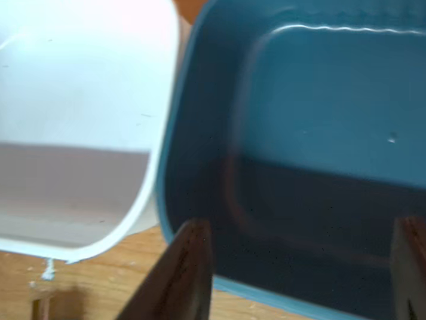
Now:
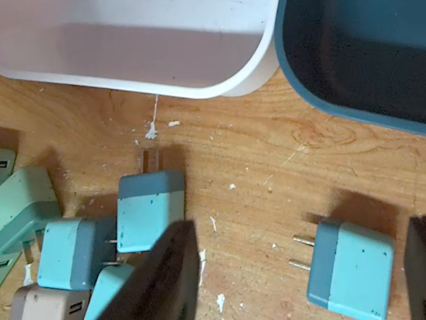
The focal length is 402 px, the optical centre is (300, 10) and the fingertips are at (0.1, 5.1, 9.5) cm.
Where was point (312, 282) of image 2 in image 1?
out of view
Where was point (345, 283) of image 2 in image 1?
out of view
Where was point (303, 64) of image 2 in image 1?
[197, 203]
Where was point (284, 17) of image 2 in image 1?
[166, 159]
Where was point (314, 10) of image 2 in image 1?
[218, 129]
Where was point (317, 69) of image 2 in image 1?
[219, 198]
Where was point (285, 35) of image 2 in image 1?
[168, 177]
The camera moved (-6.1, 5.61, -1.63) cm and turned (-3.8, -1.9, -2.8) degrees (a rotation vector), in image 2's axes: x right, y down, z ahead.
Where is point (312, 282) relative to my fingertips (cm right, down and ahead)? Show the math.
Same point in image 1: out of view, so can't triangulate
Estimated depth: about 23.3 cm
Right of the camera: about 0.7 cm
Down from the camera: about 14.7 cm
Offset = (right, down, depth) - fingertips = (0.7, 14.7, 23.3) - (0.1, 5.1, 9.5) = (0.6, 9.6, 13.8) cm
Between the fingers? no
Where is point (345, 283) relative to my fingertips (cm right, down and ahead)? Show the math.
Same point in image 1: out of view, so can't triangulate
Estimated depth: about 22.8 cm
Right of the camera: about 2.6 cm
Down from the camera: about 14.5 cm
Offset = (right, down, depth) - fingertips = (2.6, 14.5, 22.8) - (0.1, 5.1, 9.5) = (2.5, 9.4, 13.3) cm
Between the fingers? no
